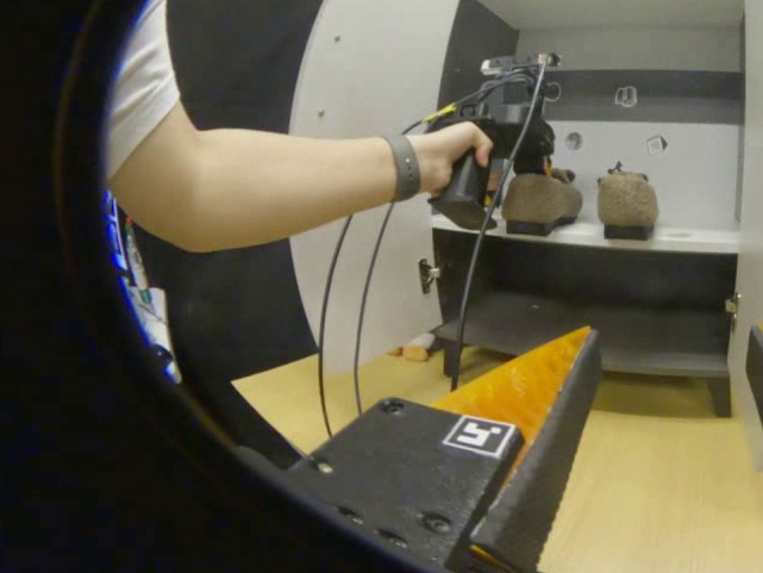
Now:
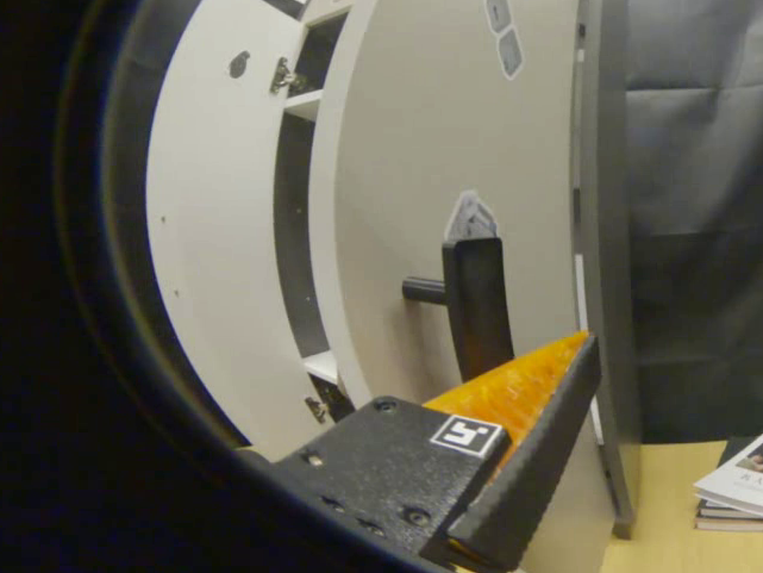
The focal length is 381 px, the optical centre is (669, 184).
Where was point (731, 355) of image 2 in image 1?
out of view
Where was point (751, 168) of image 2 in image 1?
out of view
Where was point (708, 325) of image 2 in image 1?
out of view
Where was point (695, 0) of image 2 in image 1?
out of view
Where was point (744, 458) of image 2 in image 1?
out of view
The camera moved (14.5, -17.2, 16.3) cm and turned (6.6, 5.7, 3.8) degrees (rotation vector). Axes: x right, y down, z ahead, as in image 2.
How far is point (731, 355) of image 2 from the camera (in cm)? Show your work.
Same point in image 1: out of view, so can't triangulate
Estimated depth ~ 85.0 cm
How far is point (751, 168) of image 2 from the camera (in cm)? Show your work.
Same point in image 1: out of view, so can't triangulate
Estimated depth ~ 86.7 cm
